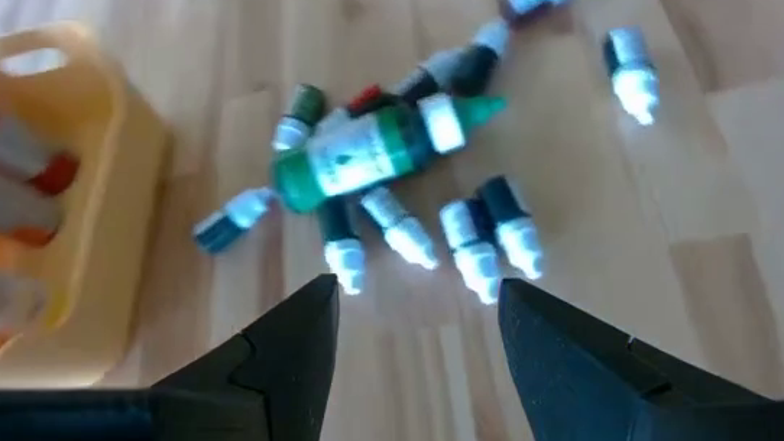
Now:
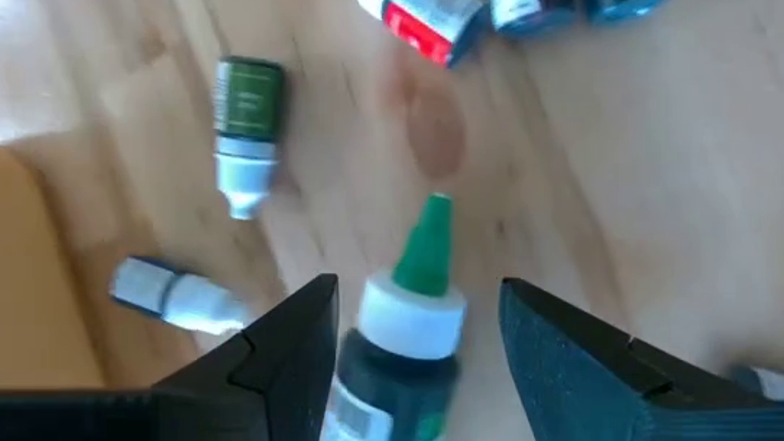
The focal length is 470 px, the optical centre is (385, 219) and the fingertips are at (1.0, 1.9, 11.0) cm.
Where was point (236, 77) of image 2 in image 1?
[303, 91]
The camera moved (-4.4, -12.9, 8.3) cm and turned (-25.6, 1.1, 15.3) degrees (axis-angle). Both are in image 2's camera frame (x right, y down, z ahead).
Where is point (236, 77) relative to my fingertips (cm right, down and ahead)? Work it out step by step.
Match in image 1: (303, 91)
Lens distortion: small
Corrected for the turn = (303, 91) rotated by (25.6, -1.1, -15.3) degrees = (199, -146)
Parallax in y = -146 - 77 = -223 px
Pixels from centre = -146 - 219 = -365 px
Depth = (focal length * move down - pixels from centre * move ahead) / parallax = (470 * (-12.9) - (-365) * 8.3) / (-223) = (-6063 - (-3029.5)) / (-223) = -3033.5 / (-223) = 13.6 cm
Right of the camera = (x - centre x) * depth / focal length = (236 - 385) * 13.6 / 470 = -4.3 cm
Down from the camera = (y - centre y) * depth / focal length = (77 - 219) * 13.6 / 470 = -4.1 cm
Offset = (right, down, depth) - fingertips = (-4.3, -4.1, 13.6) - (1.0, 1.9, 11.0) = (-5.3, -6.0, 2.6) cm
Would the fingertips close on that exact spot? no
